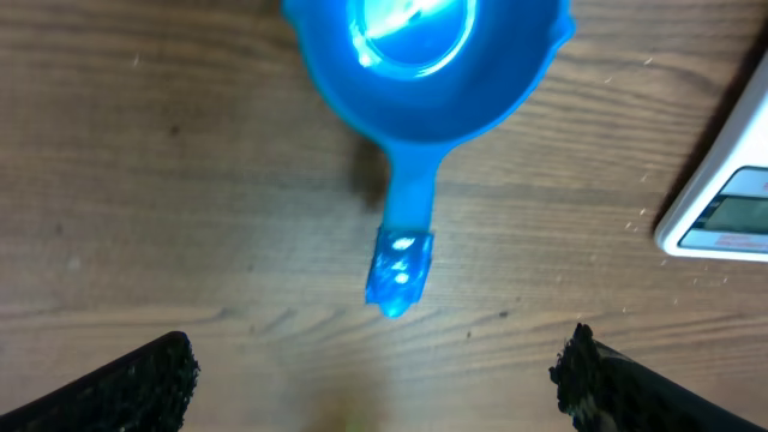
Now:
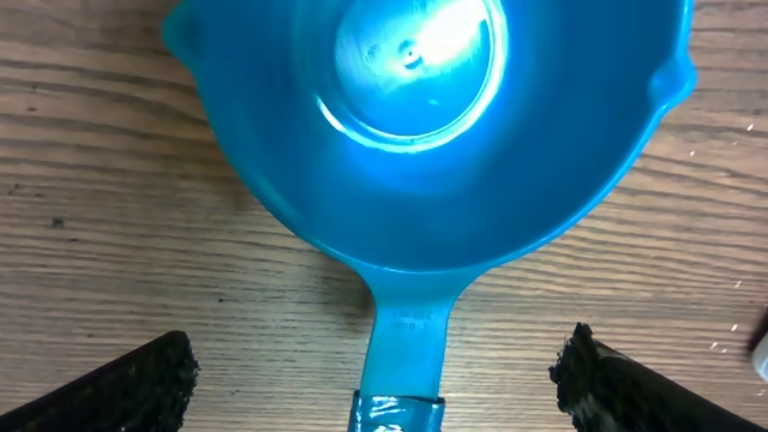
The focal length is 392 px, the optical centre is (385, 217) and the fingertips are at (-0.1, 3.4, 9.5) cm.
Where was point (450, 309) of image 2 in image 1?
[436, 166]
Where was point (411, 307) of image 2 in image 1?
[413, 165]
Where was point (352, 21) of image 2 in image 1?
out of view
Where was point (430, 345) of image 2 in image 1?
[425, 193]
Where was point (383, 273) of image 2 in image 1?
[398, 143]
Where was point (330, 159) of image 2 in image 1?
[363, 80]
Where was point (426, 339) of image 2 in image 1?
[423, 188]
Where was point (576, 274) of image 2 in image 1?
[527, 170]
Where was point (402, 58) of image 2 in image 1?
[407, 12]
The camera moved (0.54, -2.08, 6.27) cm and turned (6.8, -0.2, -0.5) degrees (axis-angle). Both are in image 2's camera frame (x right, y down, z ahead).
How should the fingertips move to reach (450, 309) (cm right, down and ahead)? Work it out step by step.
In image 1: (436, 166)
Lens distortion: small
Without the rotation = (436, 166) rotated by (-6.8, 0.2, 0.5) degrees = (437, 213)
Shift in y = 213 - 309 = -96 px
Pixels from centre = 213 - 217 = -4 px
Depth = (focal length * move down - pixels from centre * move ahead) / shift = (392 * (-2.08) - (-4) * 6.27) / (-96) = (-815.36 - (-25.08)) / (-96) = -790.28 / (-96) = 8.2 cm
Right of the camera = (x - centre x) * depth / focal length = (450 - 385) * 8.2 / 392 = 1.4 cm
Down from the camera = (y - centre y) * depth / focal length = (309 - 217) * 8.2 / 392 = 1.9 cm
Offset = (right, down, depth) - fingertips = (1.4, 1.9, 8.2) - (-0.1, 3.4, 9.5) = (1.5, -1.5, -1.3) cm
Would the fingertips close on that exact spot? no
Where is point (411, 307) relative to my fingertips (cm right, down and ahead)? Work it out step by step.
In image 1: (413, 165)
Lens distortion: small
Without the rotation = (413, 165) rotated by (-6.8, 0.2, 0.5) degrees = (414, 212)
Shift in y = 212 - 307 = -95 px
Pixels from centre = 212 - 217 = -5 px
Depth = (focal length * move down - pixels from centre * move ahead) / shift = (392 * (-2.08) - (-5) * 6.27) / (-95) = (-815.36 - (-31.35)) / (-95) = -784.01 / (-95) = 8.3 cm
Right of the camera = (x - centre x) * depth / focal length = (411 - 385) * 8.3 / 392 = 0.6 cm
Down from the camera = (y - centre y) * depth / focal length = (307 - 217) * 8.3 / 392 = 1.9 cm
Offset = (right, down, depth) - fingertips = (0.6, 1.9, 8.3) - (-0.1, 3.4, 9.5) = (0.7, -1.5, -1.2) cm
Would the fingertips close on that exact spot? no
